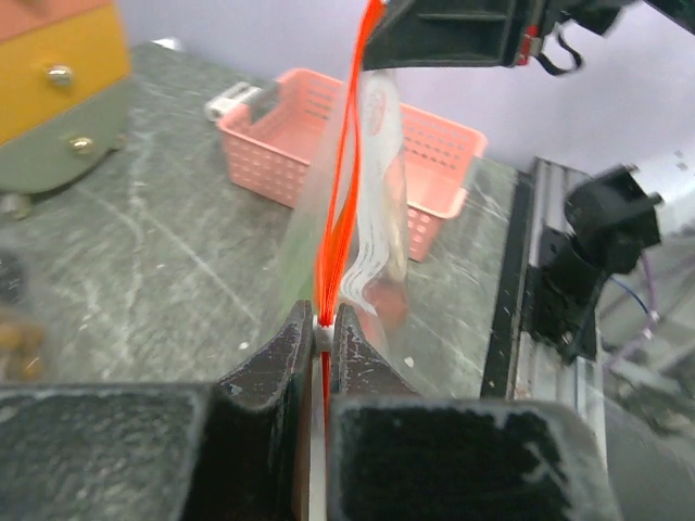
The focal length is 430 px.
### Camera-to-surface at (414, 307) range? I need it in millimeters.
462 millimetres

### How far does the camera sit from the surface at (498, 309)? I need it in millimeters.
499 millimetres

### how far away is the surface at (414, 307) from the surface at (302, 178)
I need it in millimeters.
192 millimetres

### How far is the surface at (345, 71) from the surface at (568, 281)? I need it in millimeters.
506 millimetres

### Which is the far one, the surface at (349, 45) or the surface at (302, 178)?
the surface at (349, 45)

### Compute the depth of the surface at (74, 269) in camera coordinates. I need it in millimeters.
421 millimetres

